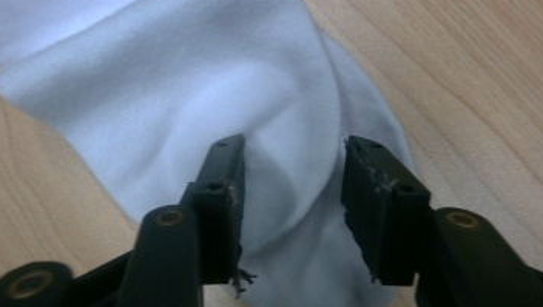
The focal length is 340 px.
Input: distance from camera to the spot at pixel (93, 79)? Measure in centimetres. Return JSON.
Output: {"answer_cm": 9.1}
Input: Measure the spot at pixel (417, 90) to the spot at pixel (207, 3), straight line. Measure in centimetres. Return JSON.
Output: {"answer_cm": 7.7}
Input: What's the depth of the spot at pixel (417, 90) in this frame? Measure in centimetres. Return JSON.
Output: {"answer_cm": 11.9}
Input: What distance is there between the spot at pixel (93, 79) and the spot at pixel (259, 187)? Measure in centimetres. Return JSON.
Output: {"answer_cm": 5.6}
Input: depth of the spot at pixel (16, 229)
Measure in centimetres. Return JSON.
Output: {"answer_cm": 11.3}
Input: what depth is the spot at pixel (187, 39) at
Measure in centimetres. Return JSON.
Output: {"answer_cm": 9.4}
Input: For this image, determine the depth of the spot at pixel (207, 3). Measure in centimetres. Return JSON.
Output: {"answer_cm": 9.3}
